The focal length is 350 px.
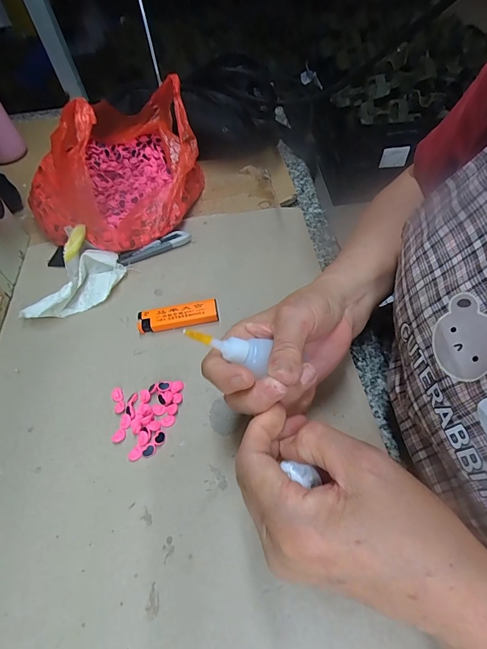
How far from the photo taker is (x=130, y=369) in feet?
1.095

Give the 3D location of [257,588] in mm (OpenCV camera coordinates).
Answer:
(9, 173, 227)

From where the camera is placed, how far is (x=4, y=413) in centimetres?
32.2

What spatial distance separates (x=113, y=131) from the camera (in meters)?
0.468

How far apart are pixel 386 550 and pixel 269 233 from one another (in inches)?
13.54

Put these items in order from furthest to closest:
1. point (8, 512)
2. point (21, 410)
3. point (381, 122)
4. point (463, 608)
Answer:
point (381, 122) → point (21, 410) → point (8, 512) → point (463, 608)

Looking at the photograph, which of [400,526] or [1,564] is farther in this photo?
[1,564]

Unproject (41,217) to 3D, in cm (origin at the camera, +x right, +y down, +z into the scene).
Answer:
(-24.5, -13.0, 42.1)

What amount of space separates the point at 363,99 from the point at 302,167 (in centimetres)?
114.1

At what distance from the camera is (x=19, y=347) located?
36.2cm

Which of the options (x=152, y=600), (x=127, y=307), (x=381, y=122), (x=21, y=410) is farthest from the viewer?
(x=381, y=122)

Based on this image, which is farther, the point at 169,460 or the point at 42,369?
the point at 42,369

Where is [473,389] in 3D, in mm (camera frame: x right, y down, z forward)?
(122, 34, 184)

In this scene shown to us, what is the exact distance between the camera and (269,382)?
0.643 feet

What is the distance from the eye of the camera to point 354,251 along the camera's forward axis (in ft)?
1.012

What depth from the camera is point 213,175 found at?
1.616 ft

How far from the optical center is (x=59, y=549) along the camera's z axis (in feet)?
0.832

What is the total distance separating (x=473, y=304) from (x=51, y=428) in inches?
13.30

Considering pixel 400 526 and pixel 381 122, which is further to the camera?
pixel 381 122

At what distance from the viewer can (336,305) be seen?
0.865 feet

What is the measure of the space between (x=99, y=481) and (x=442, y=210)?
32.3 centimetres

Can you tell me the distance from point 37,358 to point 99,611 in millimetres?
229

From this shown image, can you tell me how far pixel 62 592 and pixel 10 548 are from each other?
0.056m
